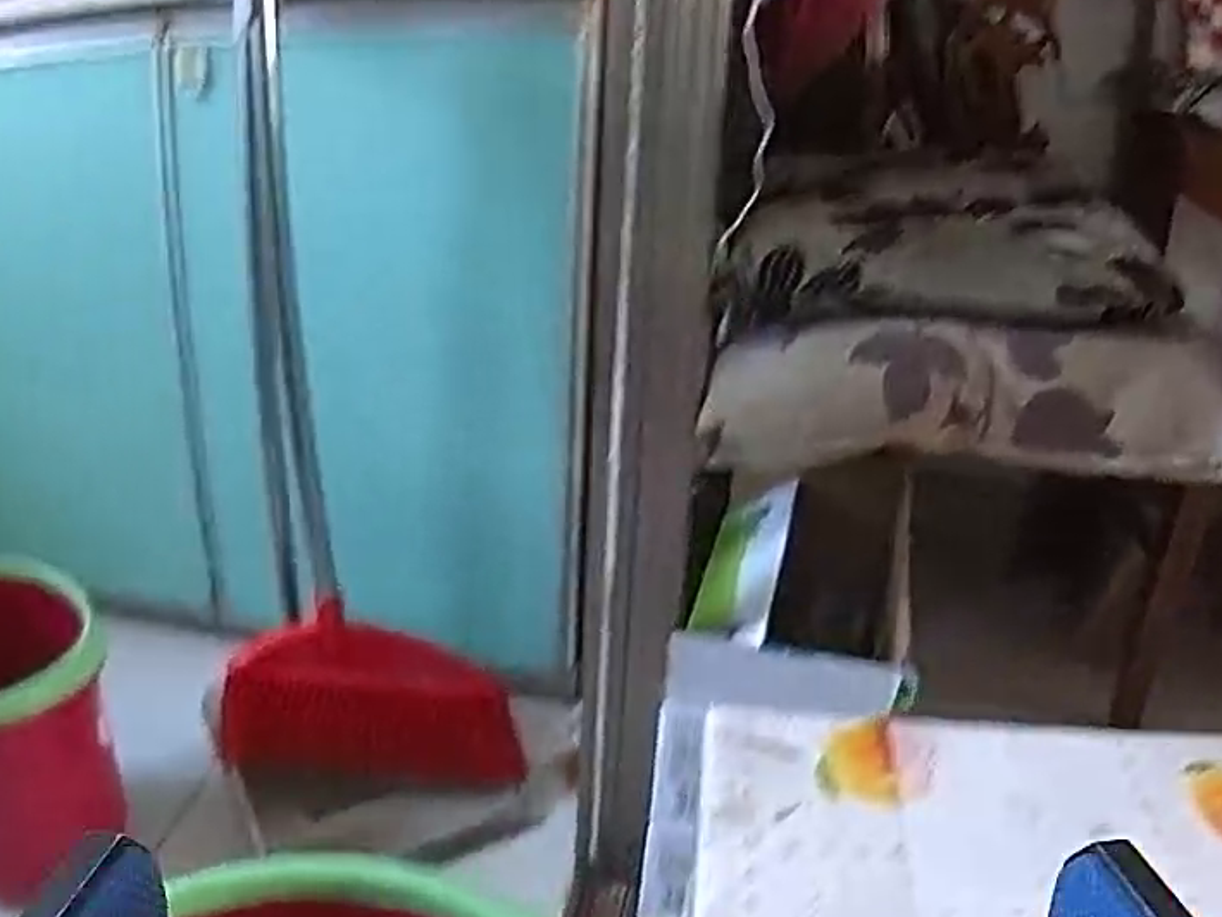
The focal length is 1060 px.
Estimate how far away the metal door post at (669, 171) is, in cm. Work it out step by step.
Physical size: about 7.3 cm
Opposite edges: (602, 168), (717, 174)
Apparent size = sqrt((717 - 602)^2 + (174 - 168)^2) = 115 px
Distance from the camera = focal length * physical size / apparent size = 1060 * 7.3 / 115 = 67.3 cm
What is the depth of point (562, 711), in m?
1.14
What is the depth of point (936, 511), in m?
1.50
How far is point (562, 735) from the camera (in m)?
1.10
